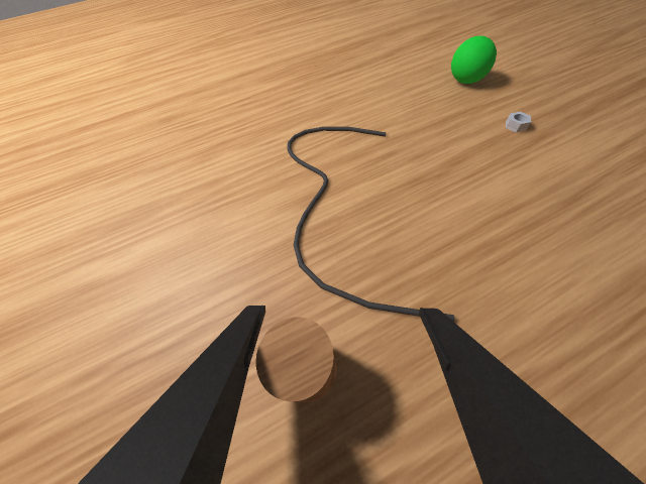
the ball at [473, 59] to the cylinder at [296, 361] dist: 11.9 inches
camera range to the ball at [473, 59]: 9.7 inches
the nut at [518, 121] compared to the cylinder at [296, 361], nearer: the cylinder
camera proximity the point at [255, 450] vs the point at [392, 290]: the point at [255, 450]
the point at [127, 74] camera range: 13.6 inches
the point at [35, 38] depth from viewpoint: 17.4 inches
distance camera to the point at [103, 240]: 7.8 inches
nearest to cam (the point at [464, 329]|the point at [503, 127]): the point at [464, 329]
